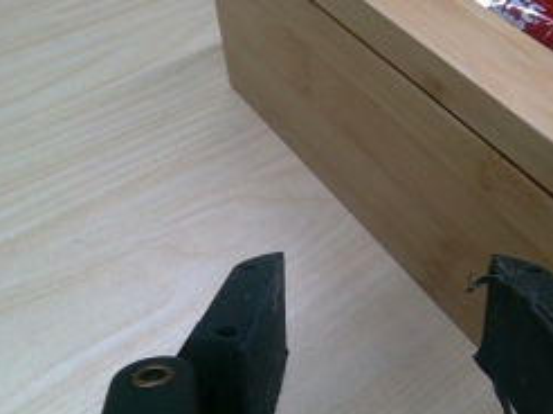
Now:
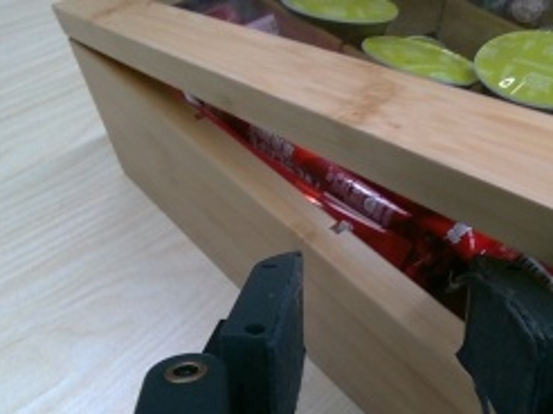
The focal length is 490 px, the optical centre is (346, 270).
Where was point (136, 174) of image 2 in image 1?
[249, 86]
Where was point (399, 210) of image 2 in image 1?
out of view
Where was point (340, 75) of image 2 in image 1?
moved
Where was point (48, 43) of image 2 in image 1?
out of view
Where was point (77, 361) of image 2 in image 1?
[185, 283]
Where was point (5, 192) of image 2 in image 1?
[106, 96]
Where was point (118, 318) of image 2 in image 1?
[227, 241]
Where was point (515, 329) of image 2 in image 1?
on the gripper
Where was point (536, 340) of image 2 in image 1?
on the gripper
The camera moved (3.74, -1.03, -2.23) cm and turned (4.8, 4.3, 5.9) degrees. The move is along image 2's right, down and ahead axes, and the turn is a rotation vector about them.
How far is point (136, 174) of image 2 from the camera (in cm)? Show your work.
In image 1: (249, 86)
Lens distortion: small
Corrected for the turn = (249, 86) rotated by (-4.8, -4.3, -5.9) degrees = (197, 141)
Shift in x = 197 - 136 = 61 px
Pixels from centre = 197 - 346 = -149 px
Depth = (focal length * move right - pixels from centre * move ahead) / shift = (490 * 3.74 - (-149) * (-2.23)) / 61 = (1832.6 - 332.27) / 61 = 1500.33 / 61 = 24.6 cm
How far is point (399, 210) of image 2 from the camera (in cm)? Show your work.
In image 1: out of view, so can't triangulate
Estimated depth: about 15.3 cm
